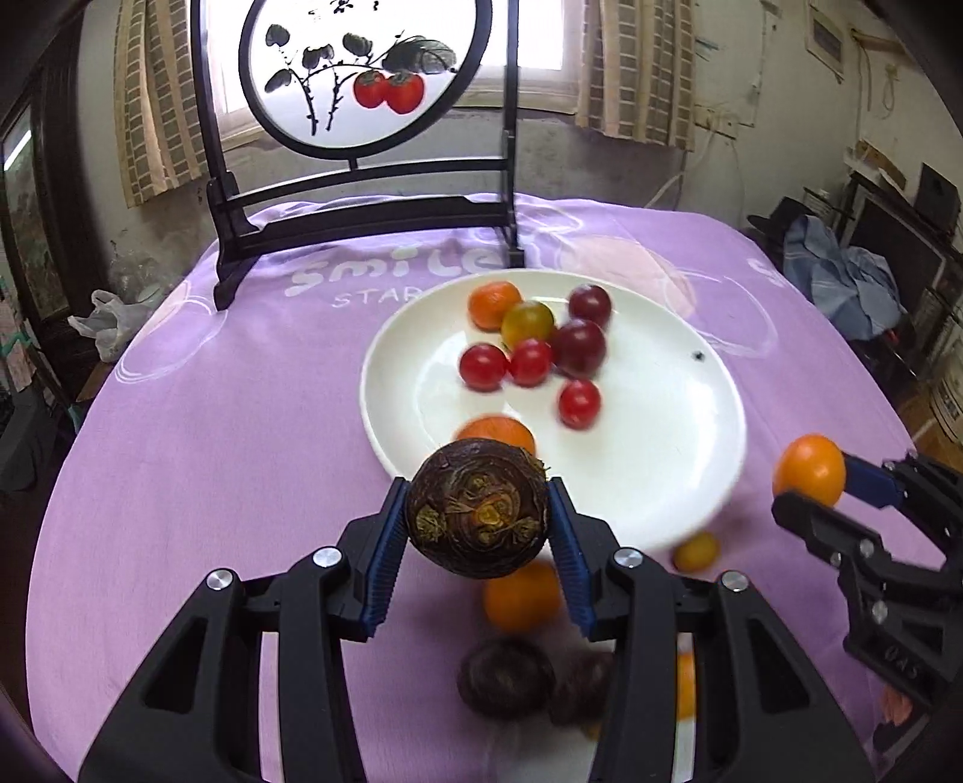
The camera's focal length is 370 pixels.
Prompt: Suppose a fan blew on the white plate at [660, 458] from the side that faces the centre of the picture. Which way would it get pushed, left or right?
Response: Right.

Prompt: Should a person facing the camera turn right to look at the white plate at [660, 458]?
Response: No.

